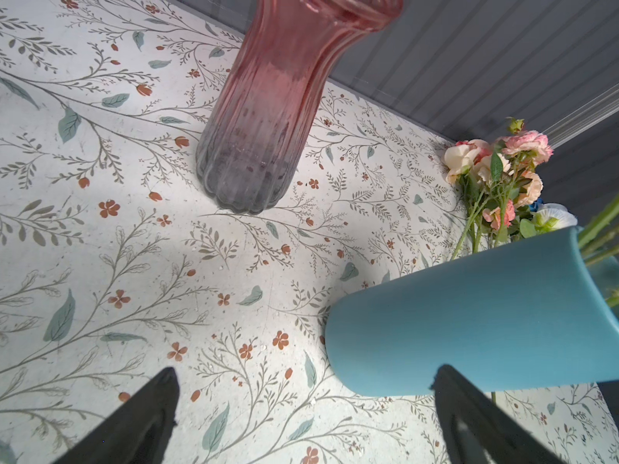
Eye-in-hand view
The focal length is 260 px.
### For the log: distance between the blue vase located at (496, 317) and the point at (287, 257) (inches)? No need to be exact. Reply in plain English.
The distance from the blue vase located at (496, 317) to the point at (287, 257) is 8 in.

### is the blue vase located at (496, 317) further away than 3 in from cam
yes

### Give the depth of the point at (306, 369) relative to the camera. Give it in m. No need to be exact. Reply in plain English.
Measured from the camera, the point at (306, 369) is 0.26 m away.

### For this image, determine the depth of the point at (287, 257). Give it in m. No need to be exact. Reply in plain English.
From the viewpoint of this photo, the point at (287, 257) is 0.30 m away.

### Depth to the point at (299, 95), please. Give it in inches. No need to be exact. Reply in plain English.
The point at (299, 95) has a depth from the camera of 7 in.

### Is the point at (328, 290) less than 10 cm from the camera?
no

